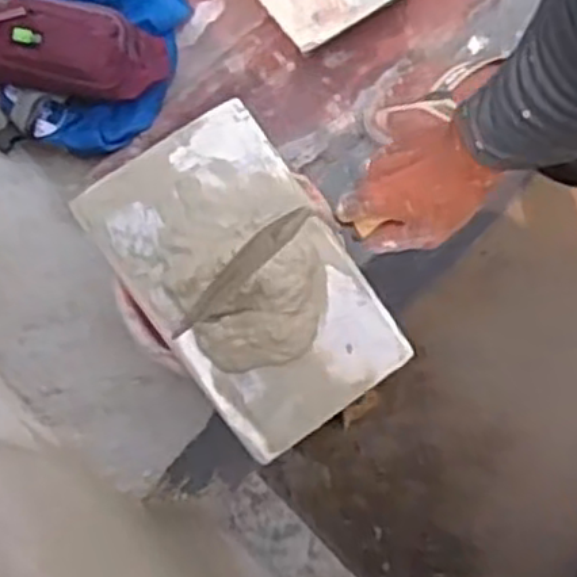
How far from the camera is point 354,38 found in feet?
4.199

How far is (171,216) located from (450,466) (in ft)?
4.149

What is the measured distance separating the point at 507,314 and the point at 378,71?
1028mm

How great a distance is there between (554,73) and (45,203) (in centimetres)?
78.1

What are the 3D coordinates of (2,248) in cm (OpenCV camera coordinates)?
(-34.6, -4.9, 112.6)

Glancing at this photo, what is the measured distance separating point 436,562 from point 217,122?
127.9 cm

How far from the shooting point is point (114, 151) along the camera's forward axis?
1207 millimetres

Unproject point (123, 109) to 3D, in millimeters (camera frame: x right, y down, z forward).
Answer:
(-215, -234, 1205)

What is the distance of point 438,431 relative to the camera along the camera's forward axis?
2082 mm

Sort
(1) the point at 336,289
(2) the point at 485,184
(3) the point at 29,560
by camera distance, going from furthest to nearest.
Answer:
(1) the point at 336,289 > (2) the point at 485,184 > (3) the point at 29,560

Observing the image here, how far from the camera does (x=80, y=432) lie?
104.8 centimetres

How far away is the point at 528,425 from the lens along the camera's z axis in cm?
209.2

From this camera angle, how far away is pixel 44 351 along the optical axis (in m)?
1.066

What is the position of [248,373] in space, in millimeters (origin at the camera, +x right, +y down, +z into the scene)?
(-39, 81, 907)

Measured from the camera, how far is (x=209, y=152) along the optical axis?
1.000 metres

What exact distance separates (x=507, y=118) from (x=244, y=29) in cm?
80.0

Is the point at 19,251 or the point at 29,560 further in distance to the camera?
the point at 19,251

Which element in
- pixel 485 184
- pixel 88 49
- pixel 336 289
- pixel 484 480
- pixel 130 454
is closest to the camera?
pixel 485 184

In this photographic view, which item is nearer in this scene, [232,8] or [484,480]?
[232,8]

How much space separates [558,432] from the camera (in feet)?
6.846

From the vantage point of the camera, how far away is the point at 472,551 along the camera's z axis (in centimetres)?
199.2

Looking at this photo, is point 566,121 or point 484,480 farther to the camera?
point 484,480

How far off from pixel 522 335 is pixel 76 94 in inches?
51.88
